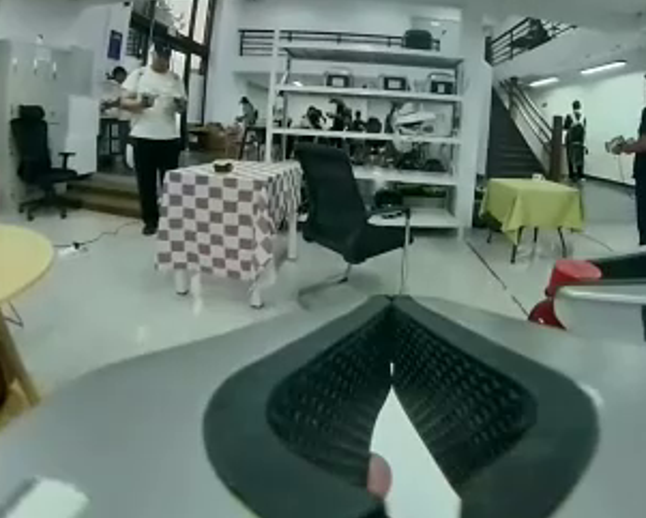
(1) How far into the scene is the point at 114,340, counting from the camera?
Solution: Roughly 1.66 meters.
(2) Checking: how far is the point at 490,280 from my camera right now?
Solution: About 2.29 meters.
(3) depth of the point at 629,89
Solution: Its depth is about 3.27 meters.
